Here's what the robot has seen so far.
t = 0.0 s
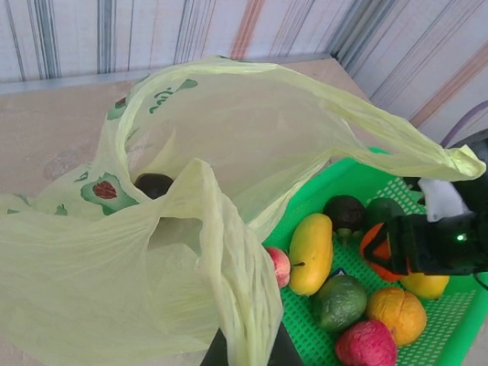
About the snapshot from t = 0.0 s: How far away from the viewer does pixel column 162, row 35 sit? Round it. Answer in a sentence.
From the look of it, pixel column 162, row 35 is 24 inches from the camera.
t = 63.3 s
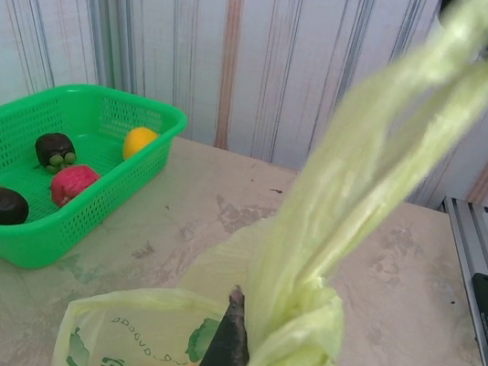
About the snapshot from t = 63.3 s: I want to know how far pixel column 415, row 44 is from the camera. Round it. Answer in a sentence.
Seen from the camera, pixel column 415, row 44 lies at a depth of 23 inches.
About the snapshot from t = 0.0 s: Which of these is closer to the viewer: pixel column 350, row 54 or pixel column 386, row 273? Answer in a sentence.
In the comparison between pixel column 350, row 54 and pixel column 386, row 273, the closer to the camera is pixel column 386, row 273.
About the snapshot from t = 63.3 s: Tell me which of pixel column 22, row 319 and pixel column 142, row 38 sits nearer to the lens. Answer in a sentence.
Of pixel column 22, row 319 and pixel column 142, row 38, the one in front from the camera's view is pixel column 22, row 319.
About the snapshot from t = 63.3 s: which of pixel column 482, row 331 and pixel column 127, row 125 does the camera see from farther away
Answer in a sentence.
Looking at pixel column 482, row 331 and pixel column 127, row 125, the one further back is pixel column 127, row 125.
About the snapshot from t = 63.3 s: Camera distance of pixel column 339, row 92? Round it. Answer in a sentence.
Measured from the camera, pixel column 339, row 92 is 26 inches away.
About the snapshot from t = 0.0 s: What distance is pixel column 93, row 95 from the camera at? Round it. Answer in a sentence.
Along the camera's viewing axis, pixel column 93, row 95 is 21 inches out.
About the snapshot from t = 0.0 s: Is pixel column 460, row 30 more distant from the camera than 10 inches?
Yes.
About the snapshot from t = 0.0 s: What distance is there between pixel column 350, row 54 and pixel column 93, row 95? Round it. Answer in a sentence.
Measured point to point, pixel column 350, row 54 and pixel column 93, row 95 are 24 inches apart.
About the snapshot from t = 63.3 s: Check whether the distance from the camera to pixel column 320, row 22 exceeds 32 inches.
No.
